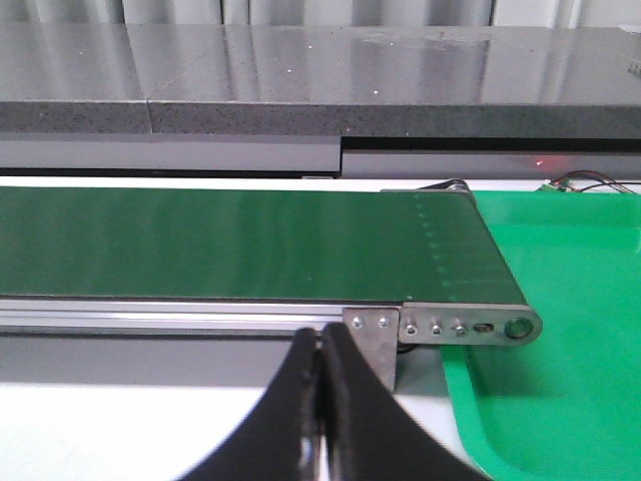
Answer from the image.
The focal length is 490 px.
how far pixel column 146, row 154 from pixel column 472, row 139
Use inches. Just the number.
=> 15
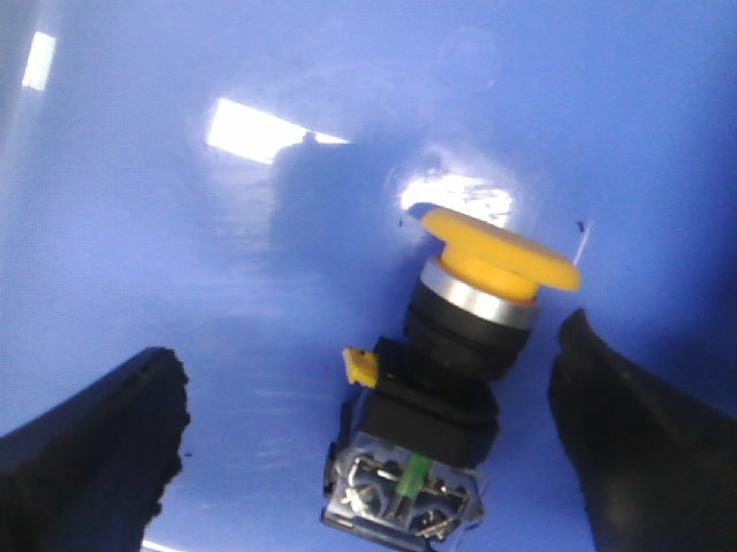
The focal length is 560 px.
how far pixel column 190, row 534 from pixel column 644, row 432
Use inches. Just the number.
=> 5
